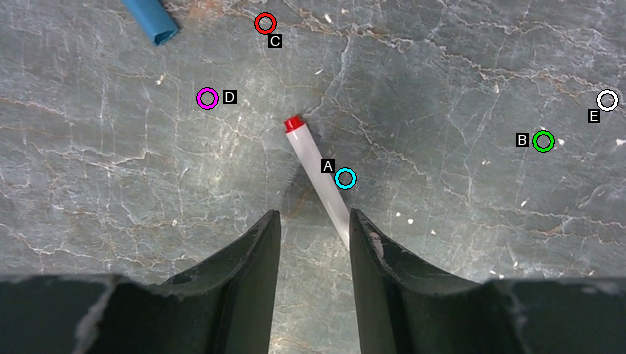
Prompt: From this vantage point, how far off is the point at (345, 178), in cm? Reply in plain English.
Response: It's 15.5 centimetres away.

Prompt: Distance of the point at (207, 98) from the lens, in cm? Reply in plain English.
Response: I'd say 14.5 centimetres.

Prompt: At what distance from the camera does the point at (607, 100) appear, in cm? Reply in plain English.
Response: Approximately 13.9 centimetres.

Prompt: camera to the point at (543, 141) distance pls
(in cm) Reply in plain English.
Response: 14.5 centimetres.

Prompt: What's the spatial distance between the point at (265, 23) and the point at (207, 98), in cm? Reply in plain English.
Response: Roughly 4.2 centimetres.

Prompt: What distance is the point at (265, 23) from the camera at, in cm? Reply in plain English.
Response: The point at (265, 23) sits about 13.4 centimetres away.

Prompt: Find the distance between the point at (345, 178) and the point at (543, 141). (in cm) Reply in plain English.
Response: Approximately 9.2 centimetres.

